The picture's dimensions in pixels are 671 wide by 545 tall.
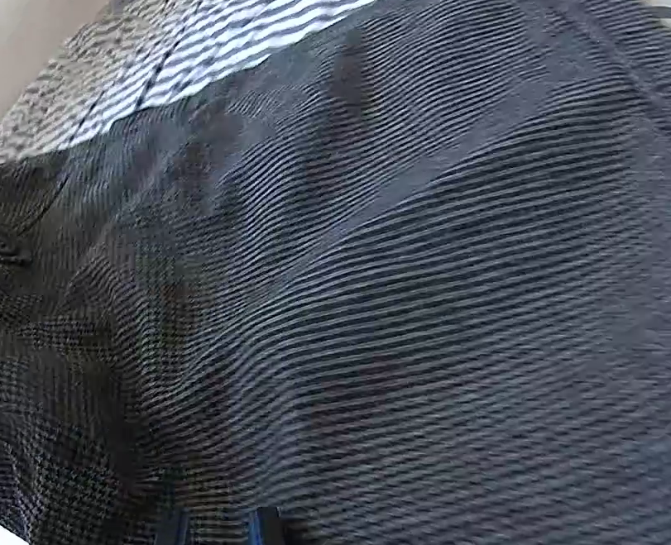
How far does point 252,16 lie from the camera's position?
0.377 metres

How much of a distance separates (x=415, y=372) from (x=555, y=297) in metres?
0.045

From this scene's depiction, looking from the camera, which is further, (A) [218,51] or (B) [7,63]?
(B) [7,63]

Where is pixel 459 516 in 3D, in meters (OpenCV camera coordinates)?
(0.032, 0.056, 0.111)

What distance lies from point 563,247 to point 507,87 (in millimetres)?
73

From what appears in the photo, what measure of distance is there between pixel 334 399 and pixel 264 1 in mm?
365

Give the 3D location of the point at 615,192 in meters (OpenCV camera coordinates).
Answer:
(0.086, -0.029, 0.138)

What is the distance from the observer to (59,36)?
0.753 m

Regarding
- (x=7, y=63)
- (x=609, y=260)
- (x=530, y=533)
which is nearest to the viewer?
(x=530, y=533)

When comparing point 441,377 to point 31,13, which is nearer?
point 441,377

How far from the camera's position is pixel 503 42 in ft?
0.644

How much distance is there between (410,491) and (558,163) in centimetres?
10.7

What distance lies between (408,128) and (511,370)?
0.337 feet

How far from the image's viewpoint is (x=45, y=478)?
11.8cm

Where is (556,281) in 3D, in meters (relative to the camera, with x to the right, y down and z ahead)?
(0.062, 0.000, 0.134)

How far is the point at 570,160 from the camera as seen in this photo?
0.147m

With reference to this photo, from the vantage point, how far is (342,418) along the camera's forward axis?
135 mm

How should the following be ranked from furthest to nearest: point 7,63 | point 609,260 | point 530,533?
point 7,63 → point 609,260 → point 530,533

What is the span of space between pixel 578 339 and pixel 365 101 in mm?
132

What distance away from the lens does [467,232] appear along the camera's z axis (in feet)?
0.494

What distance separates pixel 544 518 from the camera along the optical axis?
0.338 ft

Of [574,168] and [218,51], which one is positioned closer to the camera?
[574,168]

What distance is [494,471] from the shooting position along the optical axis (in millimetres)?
114
